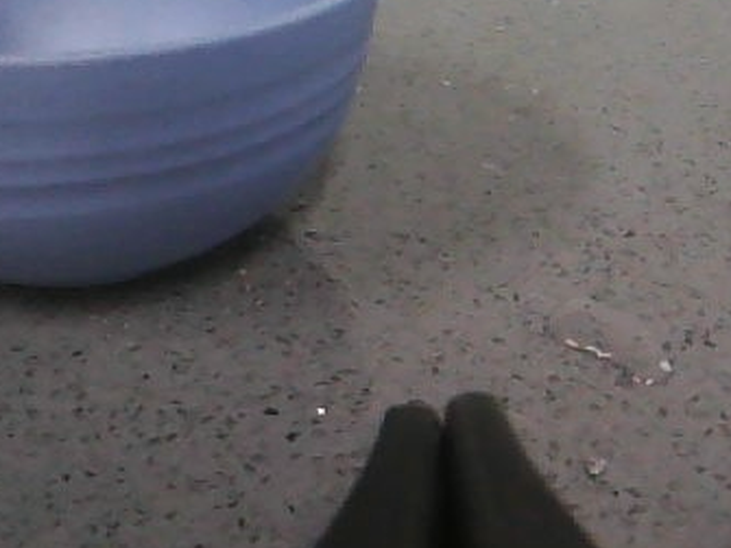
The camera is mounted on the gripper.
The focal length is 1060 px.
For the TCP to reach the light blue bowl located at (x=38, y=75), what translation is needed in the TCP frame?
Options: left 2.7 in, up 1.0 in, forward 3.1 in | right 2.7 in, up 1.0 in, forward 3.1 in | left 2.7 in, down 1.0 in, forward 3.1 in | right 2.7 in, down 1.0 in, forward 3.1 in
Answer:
left 2.7 in, up 1.0 in, forward 3.1 in
